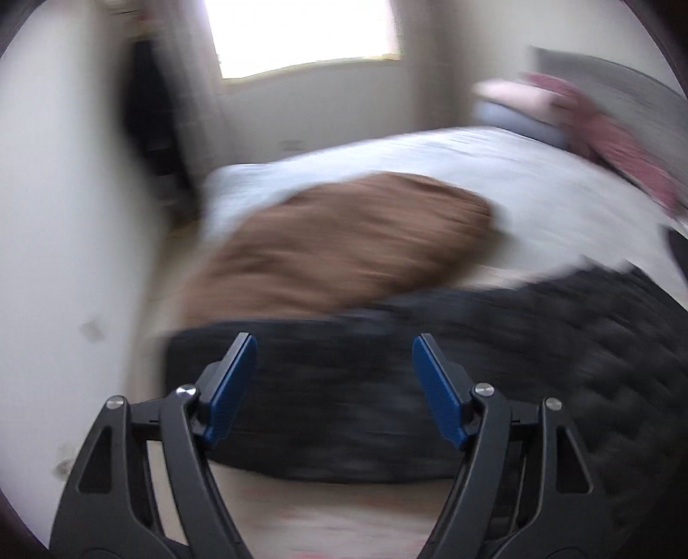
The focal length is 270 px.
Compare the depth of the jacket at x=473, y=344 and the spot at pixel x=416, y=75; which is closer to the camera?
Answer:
the jacket at x=473, y=344
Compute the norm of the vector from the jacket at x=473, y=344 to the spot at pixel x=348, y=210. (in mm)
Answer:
Roughly 335mm.
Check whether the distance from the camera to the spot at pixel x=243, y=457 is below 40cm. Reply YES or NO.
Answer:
YES
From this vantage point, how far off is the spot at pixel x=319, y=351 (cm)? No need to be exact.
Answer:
Maybe 25cm.
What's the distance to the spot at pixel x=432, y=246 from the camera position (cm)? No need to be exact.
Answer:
It's about 39cm away.
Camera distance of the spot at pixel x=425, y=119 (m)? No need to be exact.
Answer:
Maybe 1.98m.
